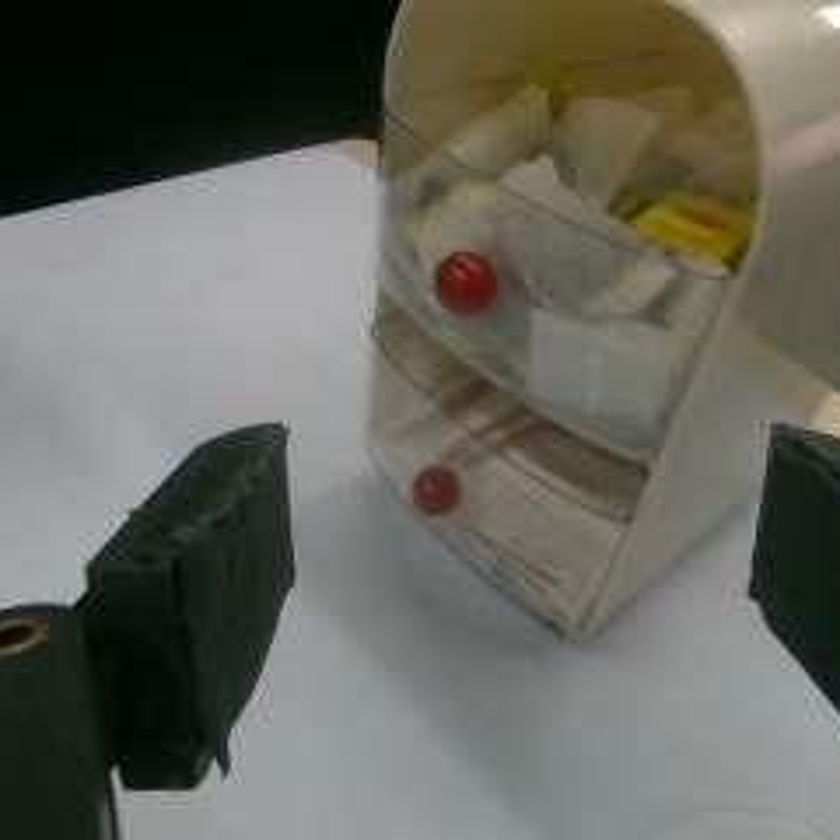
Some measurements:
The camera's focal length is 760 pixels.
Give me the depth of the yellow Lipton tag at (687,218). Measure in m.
0.221 m or so.

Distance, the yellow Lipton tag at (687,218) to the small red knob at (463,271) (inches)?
Roughly 2.7 in.

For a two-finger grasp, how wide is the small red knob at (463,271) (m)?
My estimate is 0.017 m.

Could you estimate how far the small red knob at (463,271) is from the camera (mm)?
Its depth is about 210 mm.

